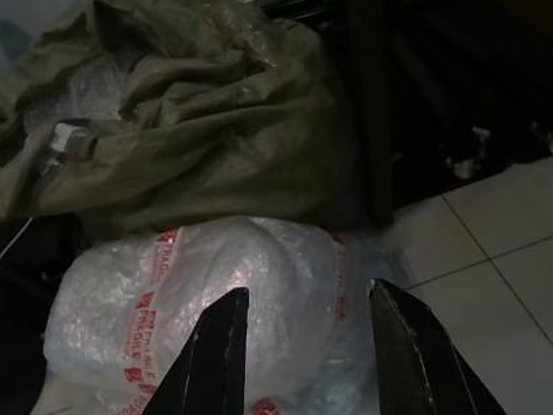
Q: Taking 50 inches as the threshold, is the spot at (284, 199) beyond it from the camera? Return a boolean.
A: False
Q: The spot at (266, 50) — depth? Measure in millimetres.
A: The spot at (266, 50) sits about 827 millimetres away.
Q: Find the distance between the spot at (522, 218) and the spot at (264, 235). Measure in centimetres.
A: They're about 54.5 centimetres apart.
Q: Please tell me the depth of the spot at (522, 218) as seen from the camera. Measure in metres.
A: Maybe 0.985 metres.
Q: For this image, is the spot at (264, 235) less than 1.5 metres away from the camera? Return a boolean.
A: True
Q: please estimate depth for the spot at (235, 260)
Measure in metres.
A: It's about 0.674 metres away.
